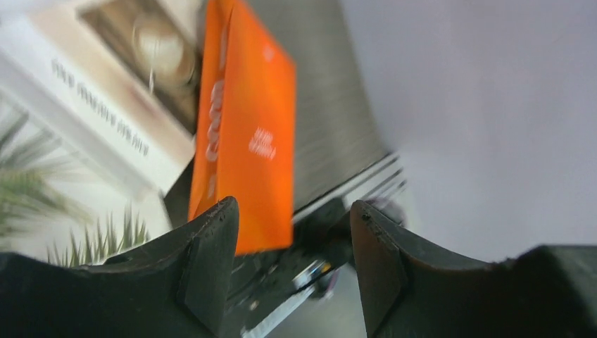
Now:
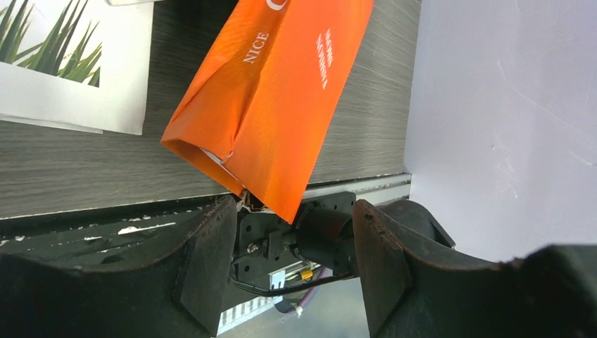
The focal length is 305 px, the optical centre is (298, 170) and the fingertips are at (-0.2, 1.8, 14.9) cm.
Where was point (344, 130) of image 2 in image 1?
[314, 156]
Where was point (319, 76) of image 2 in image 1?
[263, 157]
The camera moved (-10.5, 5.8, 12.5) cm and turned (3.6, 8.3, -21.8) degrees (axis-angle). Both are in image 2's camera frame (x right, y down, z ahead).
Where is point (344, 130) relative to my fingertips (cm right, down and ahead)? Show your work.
Same point in image 1: (314, 156)
Lens distortion: small
With the camera's turn undone = (314, 156) rotated by (-3.6, -8.3, 21.8) degrees = (271, 173)
Disparity in x = 271 − 344 = -73 px
Pixels from centre = 271 − 298 = -27 px
Depth = (focal length × move right − pixels from centre × move ahead) ÷ disparity = (305 × (-10.5) − (-27) × 12.5) ÷ (-73) = (-3202.5 − (-337.5)) ÷ (-73) = -2865 ÷ (-73) = 39.2 cm
Right of the camera = (x − centre x) × depth ÷ focal length = (344 − 298) × 39.2 ÷ 305 = 5.9 cm
Down from the camera = (y − centre y) × depth ÷ focal length = (130 − 170) × 39.2 ÷ 305 = -5.1 cm
From the fingertips = (right, down, depth) − fingertips = (5.9, -5.1, 39.2) − (-0.2, 1.8, 14.9) = (6.1, -6.9, 24.3) cm
If I closed now, would that point be between the fingertips? no
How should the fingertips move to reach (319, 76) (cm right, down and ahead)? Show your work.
Same point in image 1: (263, 157)
Lens distortion: small
With the camera's turn undone = (263, 157) rotated by (-3.6, -8.3, 21.8) degrees = (222, 155)
Disparity in x = 222 − 319 = -97 px
Pixels from centre = 222 − 298 = -76 px
Depth = (focal length × move right − pixels from centre × move ahead) ÷ disparity = (305 × (-10.5) − (-76) × 12.5) ÷ (-97) = (-3202.5 − (-950)) ÷ (-97) = -2252.5 ÷ (-97) = 23.2 cm
Right of the camera = (x − centre x) × depth ÷ focal length = (319 − 298) × 23.2 ÷ 305 = 1.6 cm
Down from the camera = (y − centre y) × depth ÷ focal length = (76 − 170) × 23.2 ÷ 305 = -7.2 cm
From the fingertips = (right, down, depth) − fingertips = (1.6, -7.2, 23.2) − (-0.2, 1.8, 14.9) = (1.8, -9.0, 8.3) cm
If I closed now, would that point be between the fingertips? no
